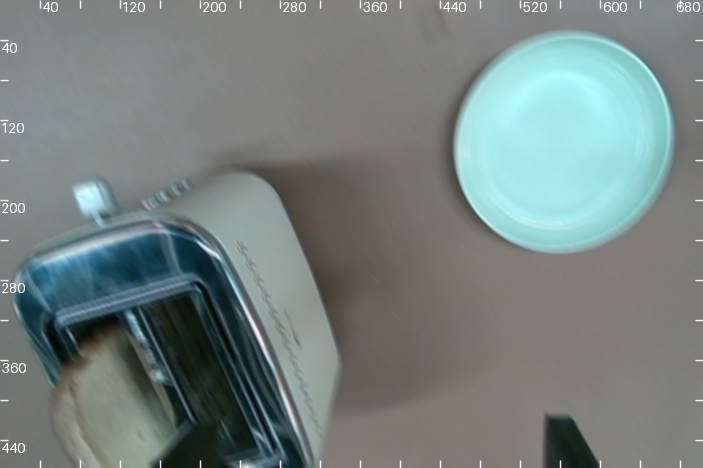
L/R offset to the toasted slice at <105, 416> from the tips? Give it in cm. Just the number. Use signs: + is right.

-19.5

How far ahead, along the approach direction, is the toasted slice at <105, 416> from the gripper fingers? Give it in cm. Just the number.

18.5

